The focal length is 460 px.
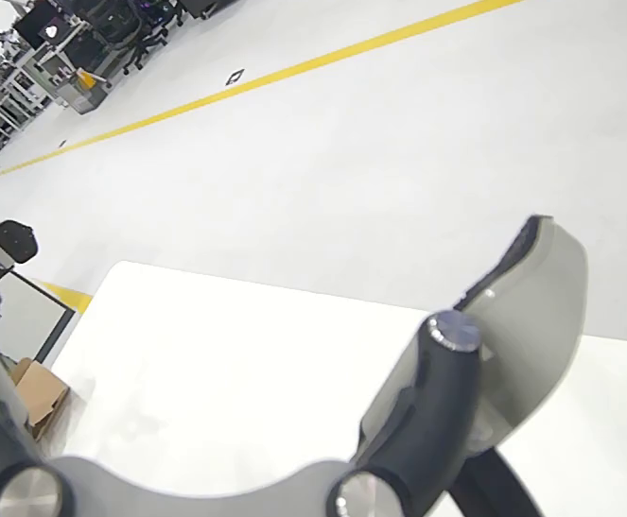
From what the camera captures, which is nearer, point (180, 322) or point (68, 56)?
point (180, 322)

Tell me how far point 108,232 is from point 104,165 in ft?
2.46

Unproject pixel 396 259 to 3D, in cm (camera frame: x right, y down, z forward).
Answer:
(22.3, -0.9, 131.4)

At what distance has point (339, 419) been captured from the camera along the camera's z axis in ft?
1.48

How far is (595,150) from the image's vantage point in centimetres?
118.3

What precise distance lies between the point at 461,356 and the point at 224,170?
203.2cm

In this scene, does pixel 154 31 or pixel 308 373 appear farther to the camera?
pixel 154 31

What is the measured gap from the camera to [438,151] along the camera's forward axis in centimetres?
144.6

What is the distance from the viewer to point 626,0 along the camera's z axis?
1.38 metres

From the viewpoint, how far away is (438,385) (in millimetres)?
78

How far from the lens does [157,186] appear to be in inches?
89.39

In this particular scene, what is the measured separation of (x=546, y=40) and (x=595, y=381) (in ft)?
4.79

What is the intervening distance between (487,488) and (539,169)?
129.7cm

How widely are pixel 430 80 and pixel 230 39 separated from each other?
179.5 centimetres

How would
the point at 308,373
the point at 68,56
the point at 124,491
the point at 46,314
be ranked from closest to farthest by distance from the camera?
the point at 124,491 → the point at 308,373 → the point at 46,314 → the point at 68,56

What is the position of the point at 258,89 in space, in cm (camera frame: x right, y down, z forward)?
(-28.6, -90.8, 227.1)

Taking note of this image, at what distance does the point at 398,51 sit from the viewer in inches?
72.04

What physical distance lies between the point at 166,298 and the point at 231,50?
2.52m

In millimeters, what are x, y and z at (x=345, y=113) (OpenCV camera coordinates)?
(128, -590, 1785)

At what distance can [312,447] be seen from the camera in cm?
44.9

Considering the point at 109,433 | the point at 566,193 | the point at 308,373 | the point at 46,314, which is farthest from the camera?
the point at 46,314

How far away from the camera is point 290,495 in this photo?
2.65 inches
